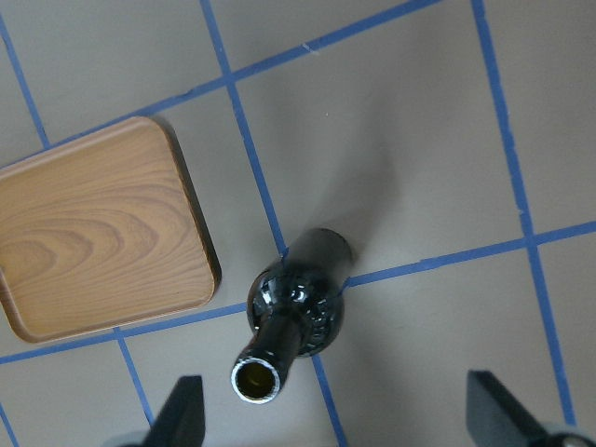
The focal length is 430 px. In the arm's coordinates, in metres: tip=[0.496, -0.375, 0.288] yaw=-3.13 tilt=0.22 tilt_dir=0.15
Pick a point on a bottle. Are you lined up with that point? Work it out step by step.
Bottle: pixel (294, 304)
Going straight down, the gripper lands at: (375, 238)
Error right in the image ~ -0.045 m
Error up in the image ~ -0.017 m
Image right, in the arm's axes = (cos(yaw), sin(yaw)) = (cos(-3.13), sin(-3.13)) = (-1.000, -0.012)
Image up, in the arm's axes = (-sin(yaw), cos(yaw)) = (0.012, -1.000)
Move = error right * image right + error up * image up = -0.045 * (-1.000, -0.012) + (-0.017) * (0.012, -1.000) = (0.045, 0.018) m
Target = tip + move = (0.496, -0.375) + (0.045, 0.018) = (0.541, -0.357) m
Length of the move = sqrt(0.045**2 + 0.018**2) = 0.048 m
Lined up (within 0.02 m)? 0.048 >= 0.02, so no
